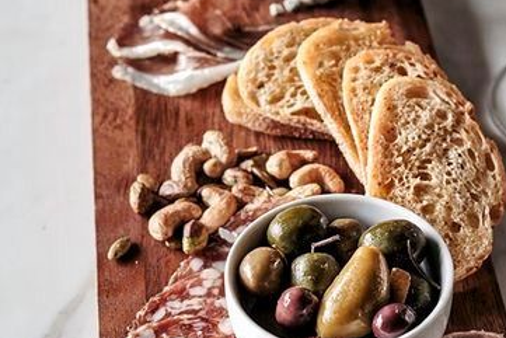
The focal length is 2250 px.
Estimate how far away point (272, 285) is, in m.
0.838
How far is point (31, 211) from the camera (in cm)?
97.3
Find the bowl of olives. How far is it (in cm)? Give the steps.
Pixel: (338, 293)
Edges: (229, 302), (450, 288)
Size in the image = √((450 - 229)² + (302 - 288)²) = 221 px
Physical size ≈ 8.2 cm
Distance from the camera = focal length · physical size / size in the image = 2250 · 8.2 / 221 = 83.5 cm
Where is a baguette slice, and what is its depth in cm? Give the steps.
Pixel: (438, 166)
Edges: (390, 80), (487, 255)
Size in the image = √((487 - 390)² + (255 - 80)²) = 200 px
Physical size ≈ 8.3 cm
Distance from the camera = focal length · physical size / size in the image = 2250 · 8.3 / 200 = 93.4 cm
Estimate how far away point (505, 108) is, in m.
1.028
